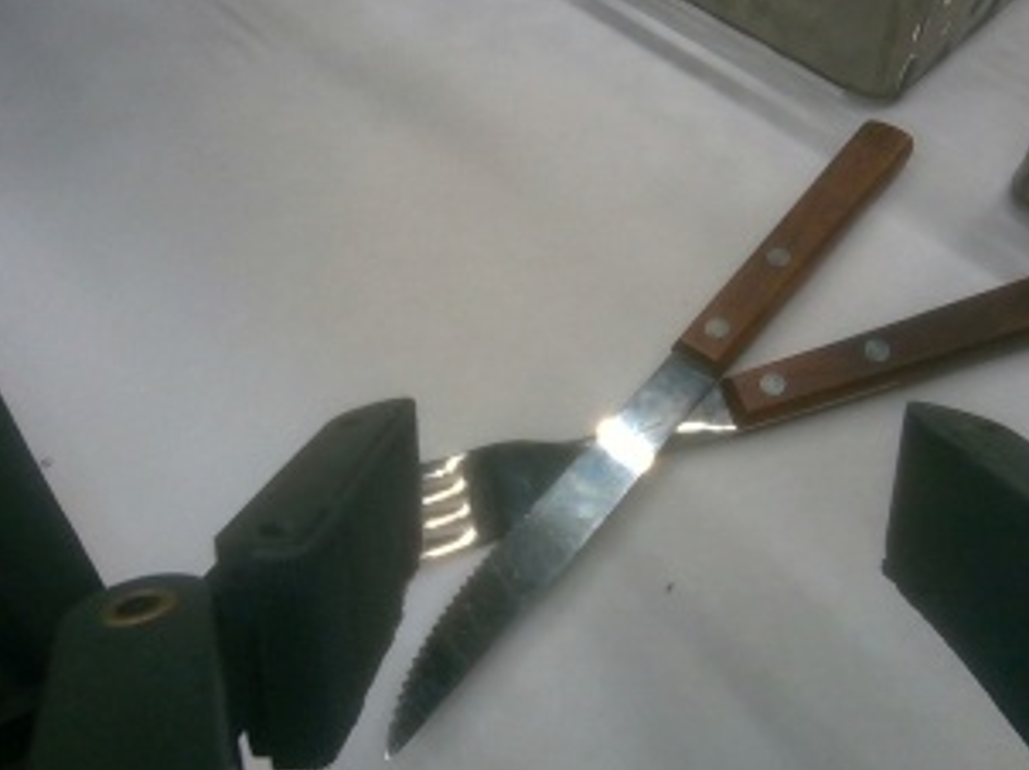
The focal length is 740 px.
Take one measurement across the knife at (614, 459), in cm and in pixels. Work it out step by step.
Physical span ≈ 19.9 cm
Endpoints: (395, 714), (898, 131)
Apparent span = √((898 − 395)² + (714 − 131)²) = 770 px
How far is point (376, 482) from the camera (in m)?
0.08
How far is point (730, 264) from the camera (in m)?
0.20
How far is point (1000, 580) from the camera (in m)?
0.08
